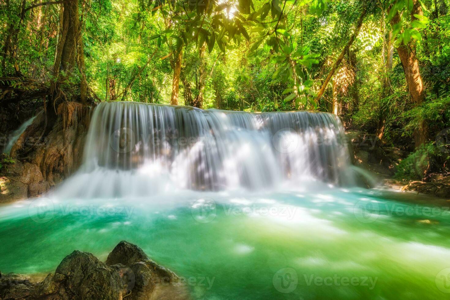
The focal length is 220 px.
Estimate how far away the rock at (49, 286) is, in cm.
144.1
